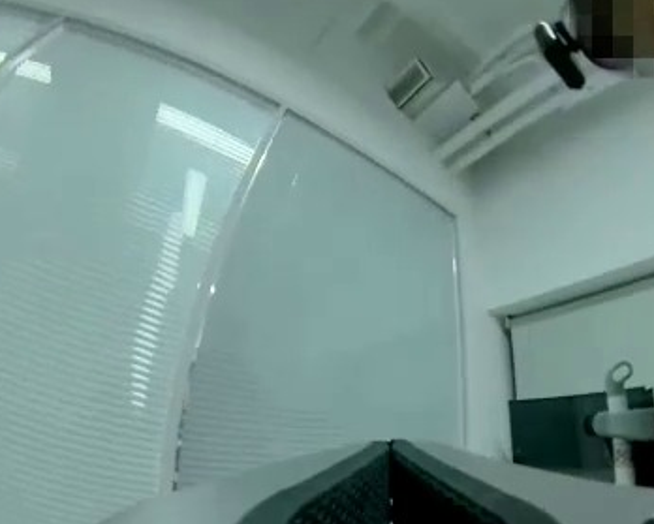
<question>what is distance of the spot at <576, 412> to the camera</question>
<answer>The depth is 68.6cm.</answer>
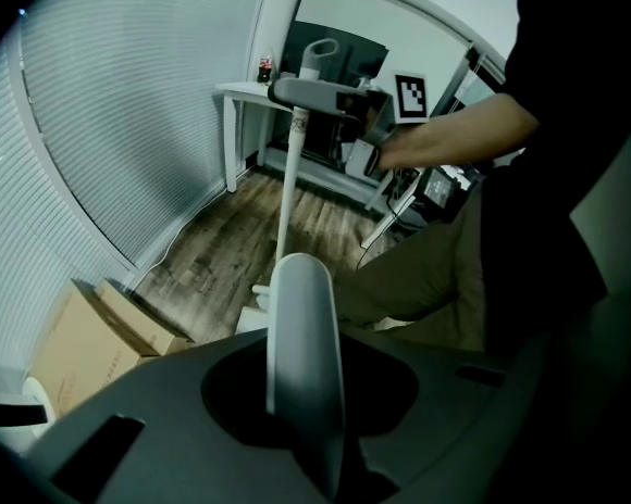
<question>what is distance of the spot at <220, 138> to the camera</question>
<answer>The depth is 82.8cm.</answer>
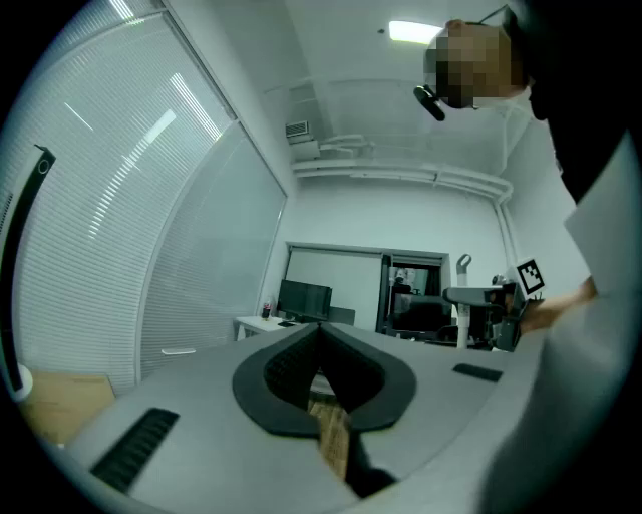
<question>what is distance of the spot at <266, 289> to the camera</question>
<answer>The depth is 167.5cm.</answer>
